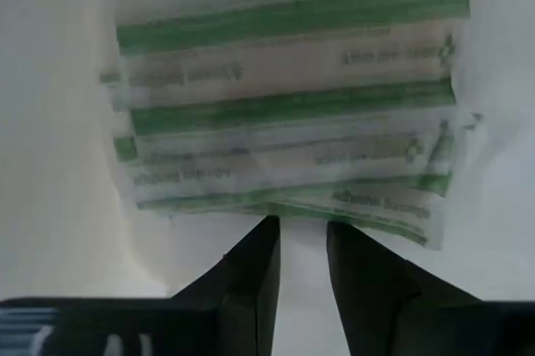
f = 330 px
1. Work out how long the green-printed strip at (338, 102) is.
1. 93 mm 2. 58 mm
1
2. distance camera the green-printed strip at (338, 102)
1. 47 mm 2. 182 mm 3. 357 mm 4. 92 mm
4
